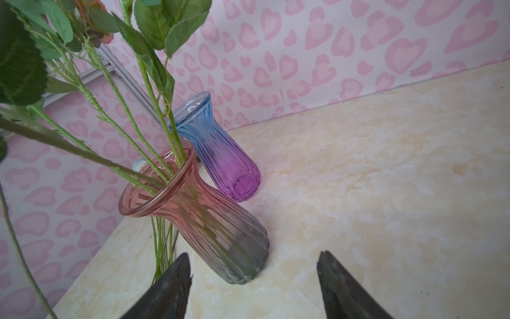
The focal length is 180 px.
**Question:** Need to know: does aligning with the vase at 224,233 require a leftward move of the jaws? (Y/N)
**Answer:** Y

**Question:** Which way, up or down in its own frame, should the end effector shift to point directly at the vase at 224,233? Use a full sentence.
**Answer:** To aim directly at the vase at 224,233, the end effector must shift, in its own frame, down.

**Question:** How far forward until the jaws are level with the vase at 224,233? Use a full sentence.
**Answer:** For the fingertips to be even with the vase at 224,233, the arm must advance 11.0 cm.

